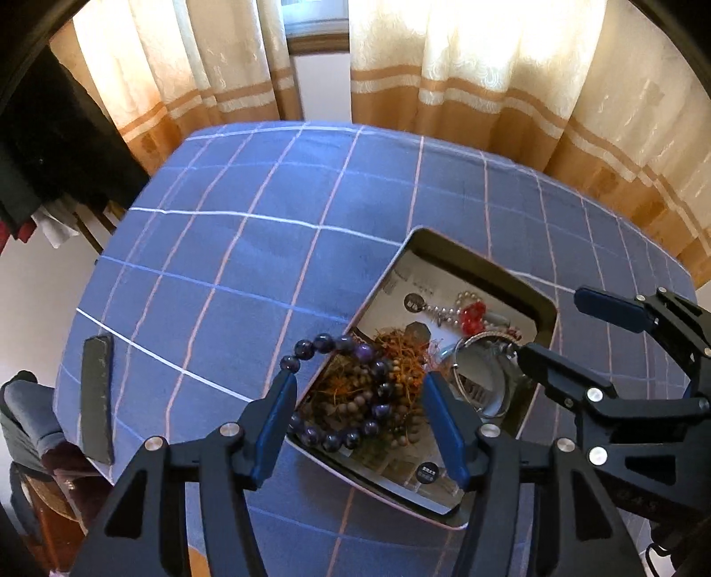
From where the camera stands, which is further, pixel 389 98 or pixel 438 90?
pixel 389 98

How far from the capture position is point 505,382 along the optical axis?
20.1 centimetres

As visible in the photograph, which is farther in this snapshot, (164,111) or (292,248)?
(164,111)

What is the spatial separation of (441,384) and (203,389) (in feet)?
0.69

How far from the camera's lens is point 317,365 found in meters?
0.22

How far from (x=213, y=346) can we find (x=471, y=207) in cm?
31.3

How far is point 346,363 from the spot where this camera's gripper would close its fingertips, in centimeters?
5.4

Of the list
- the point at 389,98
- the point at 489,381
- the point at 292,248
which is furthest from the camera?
the point at 389,98

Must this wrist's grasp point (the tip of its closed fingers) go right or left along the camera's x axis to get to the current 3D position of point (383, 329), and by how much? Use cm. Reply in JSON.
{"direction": "right", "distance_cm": 2.1}

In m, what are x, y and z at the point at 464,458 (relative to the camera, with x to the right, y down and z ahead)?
(0.032, 0.045, 0.068)

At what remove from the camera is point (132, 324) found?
0.23 metres

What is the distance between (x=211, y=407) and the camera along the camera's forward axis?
0.20m

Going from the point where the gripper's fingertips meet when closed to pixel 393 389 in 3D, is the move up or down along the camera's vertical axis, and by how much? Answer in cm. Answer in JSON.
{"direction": "down", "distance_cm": 2.0}

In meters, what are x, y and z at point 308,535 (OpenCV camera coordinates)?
(-0.041, 0.188, 0.162)

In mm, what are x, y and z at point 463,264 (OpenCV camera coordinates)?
(95, -37, 233)

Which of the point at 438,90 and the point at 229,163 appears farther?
the point at 438,90

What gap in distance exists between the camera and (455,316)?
0.24 metres

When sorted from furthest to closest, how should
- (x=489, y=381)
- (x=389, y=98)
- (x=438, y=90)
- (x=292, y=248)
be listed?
(x=389, y=98) > (x=438, y=90) > (x=292, y=248) > (x=489, y=381)

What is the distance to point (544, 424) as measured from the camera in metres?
0.19

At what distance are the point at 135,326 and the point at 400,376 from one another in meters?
0.29

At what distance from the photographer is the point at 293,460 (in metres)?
0.19

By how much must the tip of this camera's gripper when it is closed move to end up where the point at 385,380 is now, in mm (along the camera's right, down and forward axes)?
(18, 14, 44)

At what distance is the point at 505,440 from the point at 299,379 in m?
0.18

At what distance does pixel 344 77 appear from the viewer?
0.56 m

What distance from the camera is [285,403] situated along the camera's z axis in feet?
0.32

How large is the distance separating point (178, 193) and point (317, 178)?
215mm

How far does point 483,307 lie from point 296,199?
22.9 centimetres
